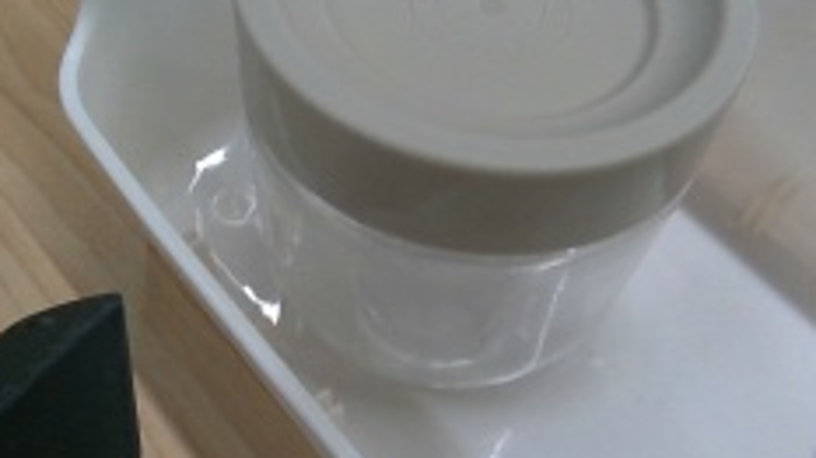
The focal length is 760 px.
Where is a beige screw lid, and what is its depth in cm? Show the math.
Pixel: (495, 12)
Opposite edges: (243, 59), (747, 59)
Size in pixels = 747 - 243 = 504 px
Actual size ≈ 7.1 cm
Distance from the camera = focal length × actual size / size in pixels = 760 × 7.1 / 504 = 10.7 cm
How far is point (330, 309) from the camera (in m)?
0.153
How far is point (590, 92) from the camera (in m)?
0.110
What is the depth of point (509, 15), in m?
0.118
